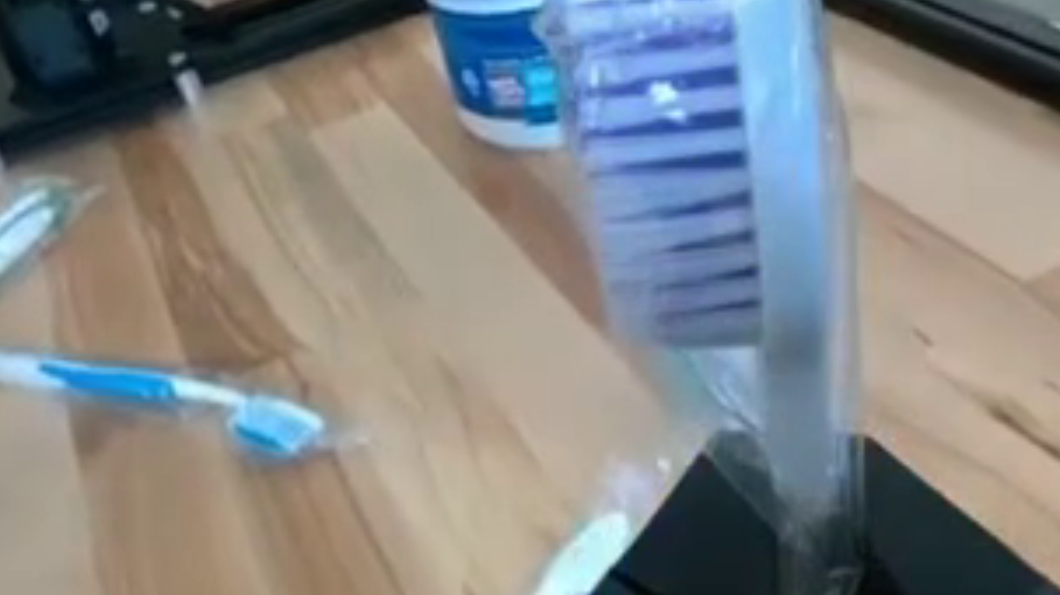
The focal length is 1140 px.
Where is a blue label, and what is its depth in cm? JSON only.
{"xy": [502, 75], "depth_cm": 50.4}
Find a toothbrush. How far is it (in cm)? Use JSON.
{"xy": [278, 428], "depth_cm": 38.5}
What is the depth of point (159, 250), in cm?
50.4
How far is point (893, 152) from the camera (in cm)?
48.4
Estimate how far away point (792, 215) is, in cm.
7.7
